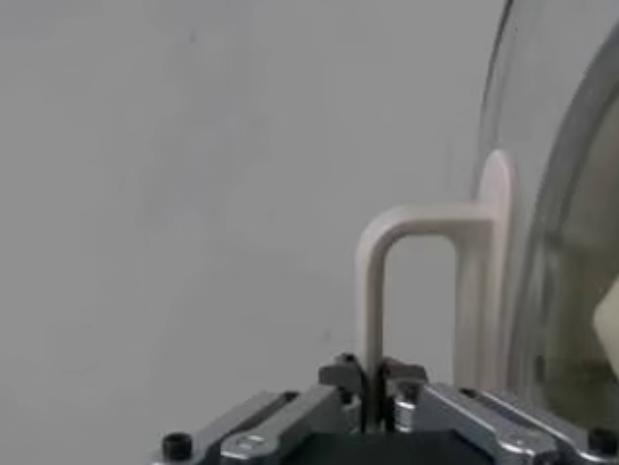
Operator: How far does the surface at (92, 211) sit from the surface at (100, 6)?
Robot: Around 6.5 in
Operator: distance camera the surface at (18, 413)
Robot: Around 22.4 in
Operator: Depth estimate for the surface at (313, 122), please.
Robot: Around 20.4 in
